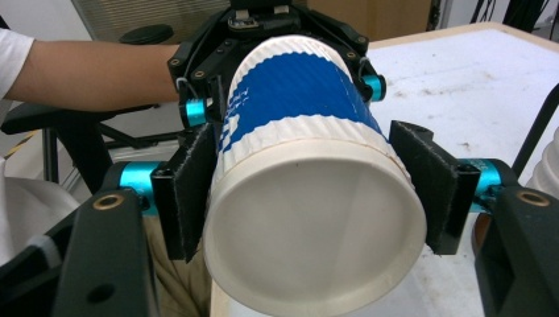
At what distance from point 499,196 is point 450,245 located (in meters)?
0.020

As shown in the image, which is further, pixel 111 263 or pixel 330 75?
pixel 330 75

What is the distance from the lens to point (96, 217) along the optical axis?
6.2cm

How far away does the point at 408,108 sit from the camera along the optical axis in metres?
0.372

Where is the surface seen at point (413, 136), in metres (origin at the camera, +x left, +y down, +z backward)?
(-0.044, -0.007, -0.094)

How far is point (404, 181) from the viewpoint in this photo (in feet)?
0.225

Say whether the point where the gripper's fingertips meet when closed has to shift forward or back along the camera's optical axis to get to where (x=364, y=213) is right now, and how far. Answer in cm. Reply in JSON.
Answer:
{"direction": "back", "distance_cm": 3.9}

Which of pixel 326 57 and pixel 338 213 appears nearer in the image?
pixel 338 213

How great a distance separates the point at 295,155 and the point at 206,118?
3.85 inches

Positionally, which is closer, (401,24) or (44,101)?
(44,101)

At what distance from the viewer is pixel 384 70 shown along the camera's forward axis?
1.524 feet

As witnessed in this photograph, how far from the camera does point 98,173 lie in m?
0.467

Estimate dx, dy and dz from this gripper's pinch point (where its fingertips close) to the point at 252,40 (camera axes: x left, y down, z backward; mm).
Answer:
(26, -86, -76)

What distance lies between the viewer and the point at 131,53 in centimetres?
32.2

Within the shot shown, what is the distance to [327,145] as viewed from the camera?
65mm

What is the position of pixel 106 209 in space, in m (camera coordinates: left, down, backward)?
(0.039, 0.012, -0.065)

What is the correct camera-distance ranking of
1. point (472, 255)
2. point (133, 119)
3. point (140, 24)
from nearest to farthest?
point (472, 255), point (133, 119), point (140, 24)

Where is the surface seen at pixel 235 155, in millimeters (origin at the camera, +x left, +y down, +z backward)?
(11, -1, -73)

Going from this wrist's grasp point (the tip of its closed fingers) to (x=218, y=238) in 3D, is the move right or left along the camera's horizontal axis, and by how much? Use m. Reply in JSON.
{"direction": "left", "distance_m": 0.025}

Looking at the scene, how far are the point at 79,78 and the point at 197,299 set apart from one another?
11.31 inches

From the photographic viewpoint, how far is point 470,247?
8.55 inches

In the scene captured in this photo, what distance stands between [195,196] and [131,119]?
2113 millimetres

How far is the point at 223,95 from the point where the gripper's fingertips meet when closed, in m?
0.075

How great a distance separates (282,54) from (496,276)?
94mm

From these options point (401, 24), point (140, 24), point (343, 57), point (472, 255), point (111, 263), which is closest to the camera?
point (111, 263)

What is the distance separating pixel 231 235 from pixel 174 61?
5.34 inches

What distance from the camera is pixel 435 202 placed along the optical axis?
81 millimetres
